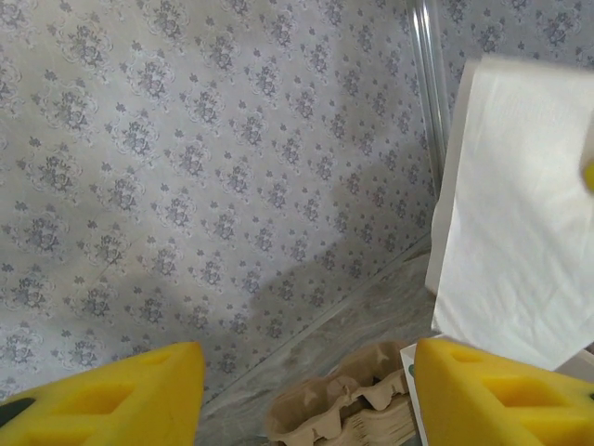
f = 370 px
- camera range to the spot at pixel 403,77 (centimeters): 78
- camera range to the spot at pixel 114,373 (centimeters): 7
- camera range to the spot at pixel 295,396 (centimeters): 49
